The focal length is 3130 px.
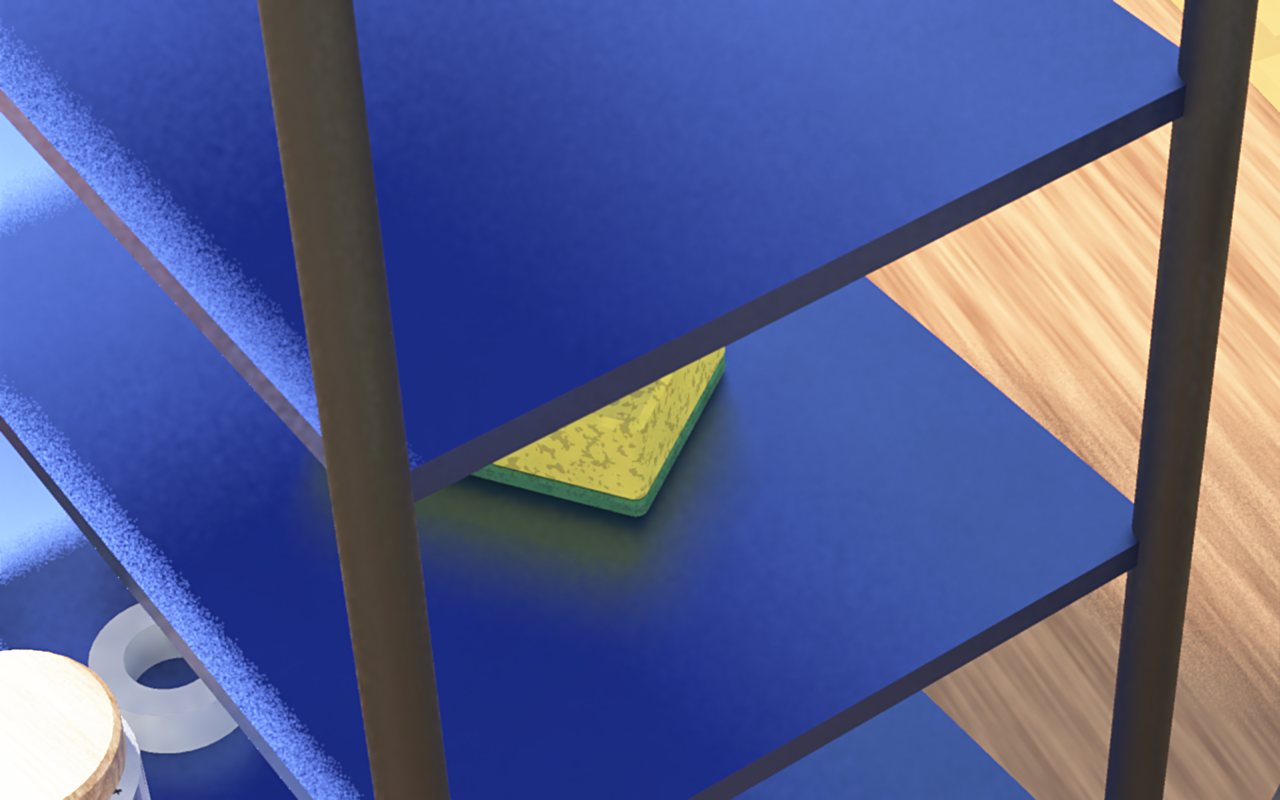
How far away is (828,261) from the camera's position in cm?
73.6

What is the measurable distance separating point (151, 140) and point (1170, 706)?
1.177 feet

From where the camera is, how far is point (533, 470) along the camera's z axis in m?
0.908

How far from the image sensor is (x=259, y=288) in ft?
2.416

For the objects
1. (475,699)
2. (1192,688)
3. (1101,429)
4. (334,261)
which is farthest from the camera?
(1101,429)

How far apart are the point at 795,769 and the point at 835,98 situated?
1.087ft

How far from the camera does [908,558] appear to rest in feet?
2.920

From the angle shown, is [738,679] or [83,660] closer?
[738,679]

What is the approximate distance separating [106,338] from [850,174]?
30.5 centimetres

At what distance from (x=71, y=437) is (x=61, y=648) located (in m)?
0.180

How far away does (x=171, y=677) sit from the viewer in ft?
3.567

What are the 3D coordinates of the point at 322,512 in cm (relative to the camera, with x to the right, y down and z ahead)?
(-9.2, 3.3, 91.2)

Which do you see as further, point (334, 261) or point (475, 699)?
point (475, 699)

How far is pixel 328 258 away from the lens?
0.628 m

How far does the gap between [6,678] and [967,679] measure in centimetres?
34.2

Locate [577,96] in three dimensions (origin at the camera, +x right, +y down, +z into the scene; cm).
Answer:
(-1.6, -7.6, 78.6)

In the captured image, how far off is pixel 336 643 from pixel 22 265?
20.1cm

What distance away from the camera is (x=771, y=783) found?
1.043 m

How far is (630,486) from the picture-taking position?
897mm

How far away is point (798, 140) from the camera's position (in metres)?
0.770

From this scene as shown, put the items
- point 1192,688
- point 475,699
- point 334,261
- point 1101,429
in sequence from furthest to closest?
1. point 1101,429
2. point 1192,688
3. point 475,699
4. point 334,261

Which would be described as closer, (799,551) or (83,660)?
(799,551)

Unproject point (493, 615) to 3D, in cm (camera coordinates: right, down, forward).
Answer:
(-4.1, 6.1, 88.0)
